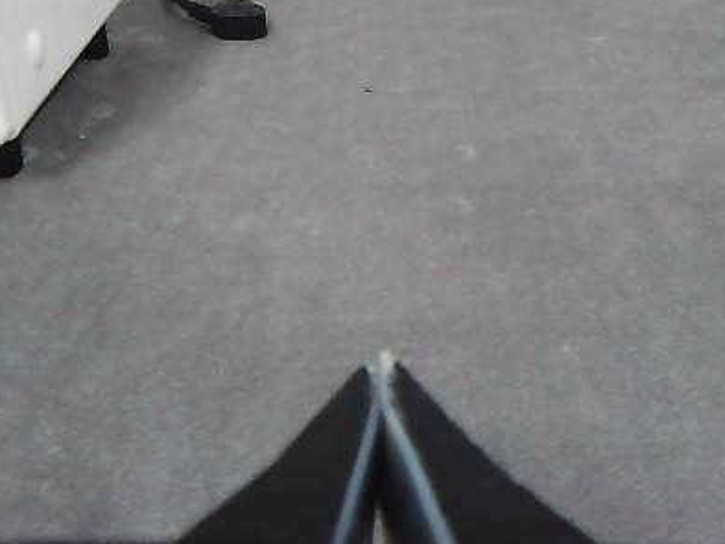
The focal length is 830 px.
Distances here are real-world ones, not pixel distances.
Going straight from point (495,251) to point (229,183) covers 13.3 centimeters.
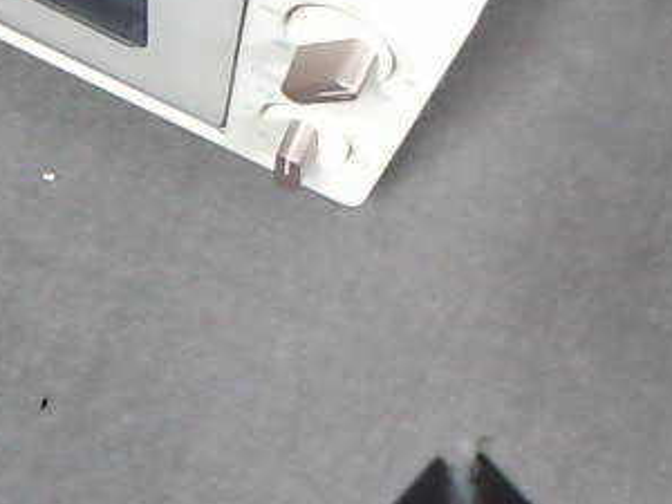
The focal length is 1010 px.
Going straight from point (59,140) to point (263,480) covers 17.1 centimeters.
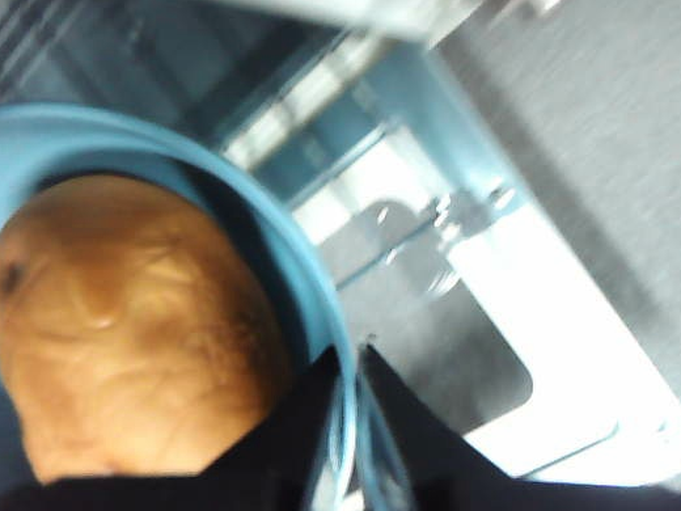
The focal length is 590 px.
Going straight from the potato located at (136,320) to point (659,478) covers 23.1 centimeters.
